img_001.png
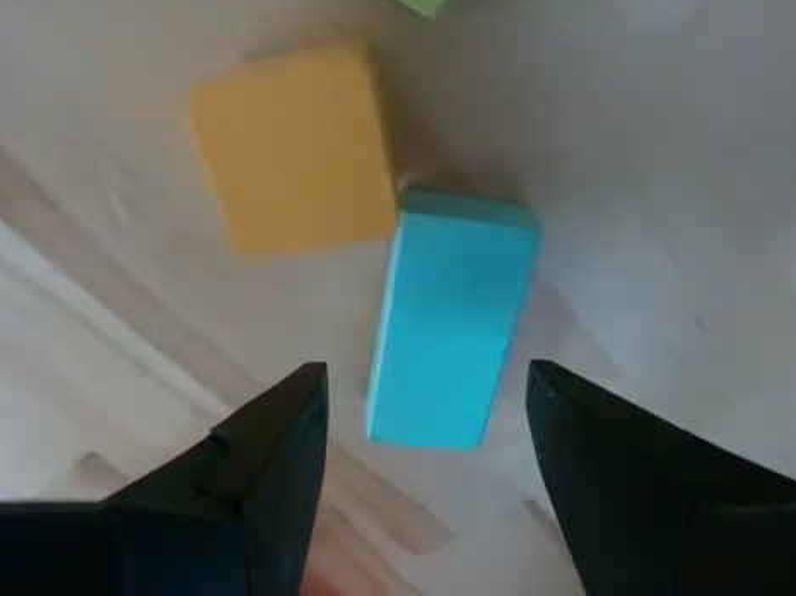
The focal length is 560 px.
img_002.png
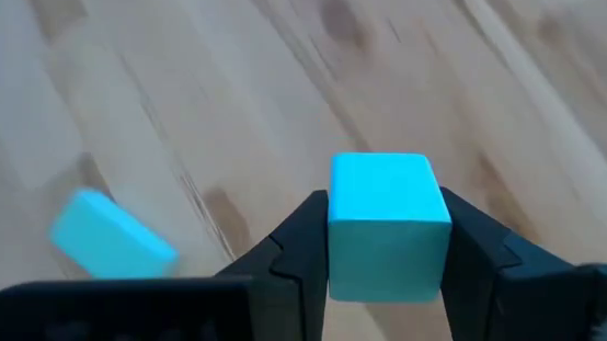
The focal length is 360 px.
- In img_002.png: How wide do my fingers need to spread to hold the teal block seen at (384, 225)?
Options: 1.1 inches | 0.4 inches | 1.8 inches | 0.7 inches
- 1.1 inches
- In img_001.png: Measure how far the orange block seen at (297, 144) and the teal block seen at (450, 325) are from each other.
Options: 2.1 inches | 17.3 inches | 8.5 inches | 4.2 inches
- 2.1 inches
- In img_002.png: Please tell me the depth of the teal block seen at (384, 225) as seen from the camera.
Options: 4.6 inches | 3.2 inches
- 3.2 inches
